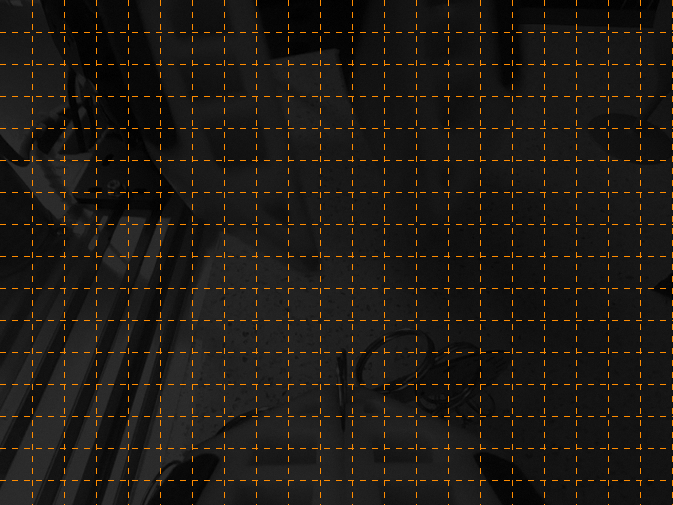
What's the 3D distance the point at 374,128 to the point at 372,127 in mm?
2 millimeters
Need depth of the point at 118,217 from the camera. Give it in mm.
316 millimeters
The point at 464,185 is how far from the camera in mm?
87 millimeters
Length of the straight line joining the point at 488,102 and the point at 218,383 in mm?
212 millimeters
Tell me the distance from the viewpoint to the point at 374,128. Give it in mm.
112 millimeters
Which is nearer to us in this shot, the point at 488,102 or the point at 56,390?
the point at 488,102
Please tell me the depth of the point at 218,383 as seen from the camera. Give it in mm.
239 millimeters
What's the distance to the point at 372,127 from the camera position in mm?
114 millimeters
